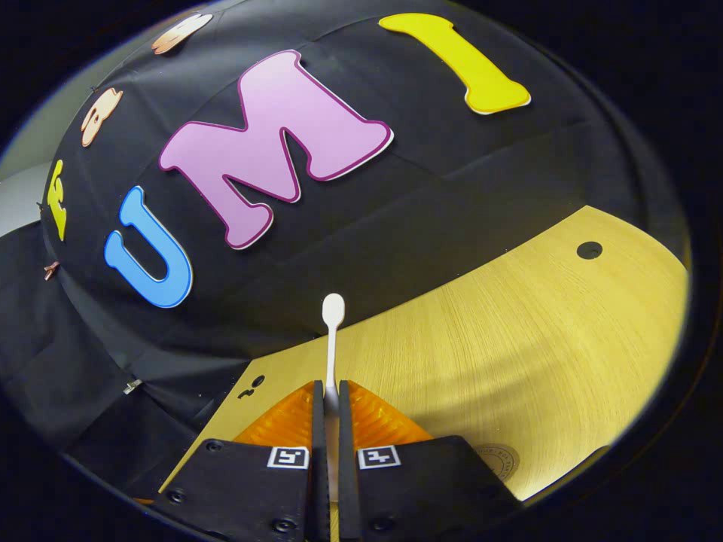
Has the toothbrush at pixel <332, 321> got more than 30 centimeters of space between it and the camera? No.
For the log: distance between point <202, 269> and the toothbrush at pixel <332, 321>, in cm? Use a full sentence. Measured point to point, point <202, 269> and the toothbrush at pixel <332, 321> are 44.4 centimeters apart.
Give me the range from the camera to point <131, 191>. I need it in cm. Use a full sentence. In camera coordinates, point <131, 191> has a depth of 32.4 centimeters.
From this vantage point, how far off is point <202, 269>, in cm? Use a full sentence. The camera is separated from point <202, 269> by 45.7 centimeters.
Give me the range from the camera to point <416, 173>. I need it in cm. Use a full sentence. The estimated depth of point <416, 173> from the camera is 36.7 centimeters.
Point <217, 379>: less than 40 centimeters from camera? No.
